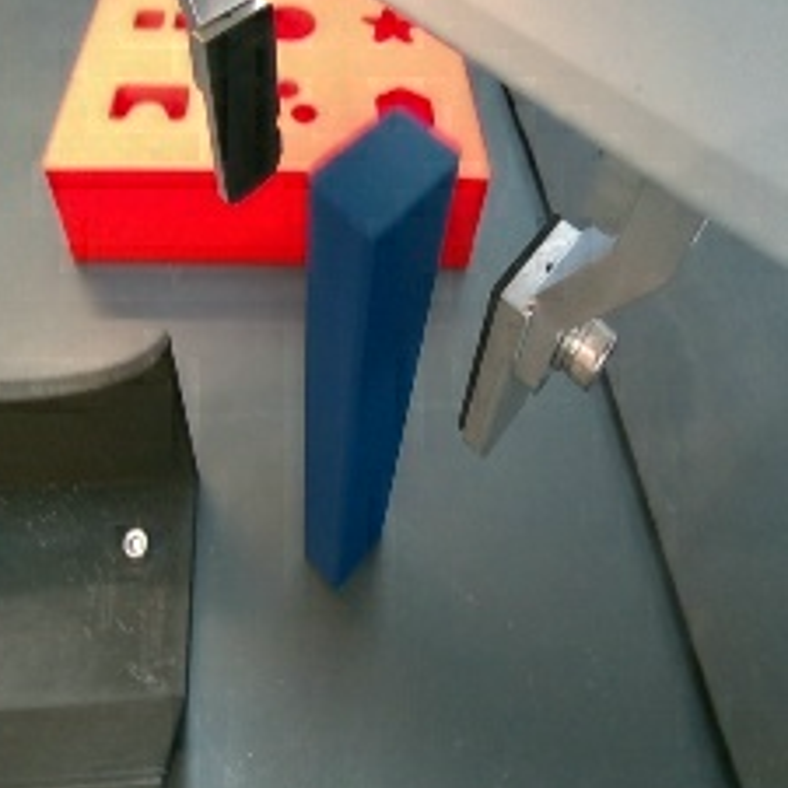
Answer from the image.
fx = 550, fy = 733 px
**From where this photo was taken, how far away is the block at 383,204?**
5 inches

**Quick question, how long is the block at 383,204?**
6 inches

